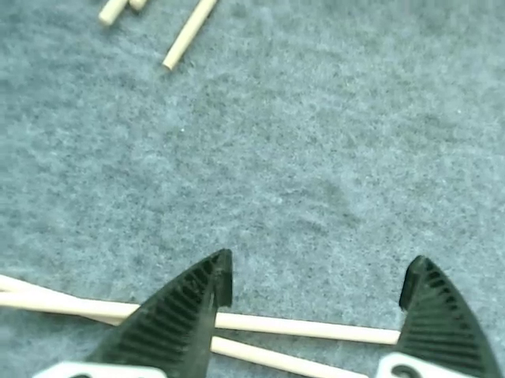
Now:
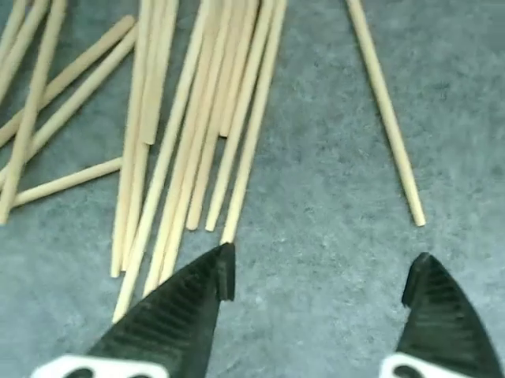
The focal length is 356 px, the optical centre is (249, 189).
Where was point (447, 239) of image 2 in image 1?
[452, 29]
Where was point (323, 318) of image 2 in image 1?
[316, 79]
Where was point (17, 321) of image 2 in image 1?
out of view
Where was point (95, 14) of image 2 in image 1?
out of view
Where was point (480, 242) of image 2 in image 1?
[482, 39]
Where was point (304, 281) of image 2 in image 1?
[303, 36]
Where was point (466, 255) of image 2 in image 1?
[469, 48]
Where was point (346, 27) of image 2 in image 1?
out of view
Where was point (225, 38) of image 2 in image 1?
out of view
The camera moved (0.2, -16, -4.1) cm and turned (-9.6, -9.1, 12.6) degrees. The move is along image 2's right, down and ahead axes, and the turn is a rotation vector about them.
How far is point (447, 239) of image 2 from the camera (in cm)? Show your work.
Match in image 1: (452, 29)
Lens distortion: small
Corrected for the turn = (452, 29) rotated by (9.6, 9.1, -12.6) degrees = (506, -133)
Disparity in y = -133 - 239 = -372 px
Pixels from centre = -133 - 189 = -322 px
Depth = (focal length · move down - pixels from centre · move ahead) / disparity = (356 · (-16) - (-322) · (-4.1)) / (-372) = (-5696 - 1320.2) / (-372) = -7016.2 / (-372) = 18.9 cm
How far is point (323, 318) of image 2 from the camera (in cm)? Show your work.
Match in image 1: (316, 79)
Lens distortion: small
Corrected for the turn = (316, 79) rotated by (9.6, 9.1, -12.6) degrees = (348, -17)
Disparity in y = -17 - 318 = -335 px
Pixels from centre = -17 - 189 = -206 px
Depth = (focal length · move down - pixels from centre · move ahead) / disparity = (356 · (-16) - (-206) · (-4.1)) / (-335) = (-5696 - 844.6) / (-335) = -6540.6 / (-335) = 19.5 cm
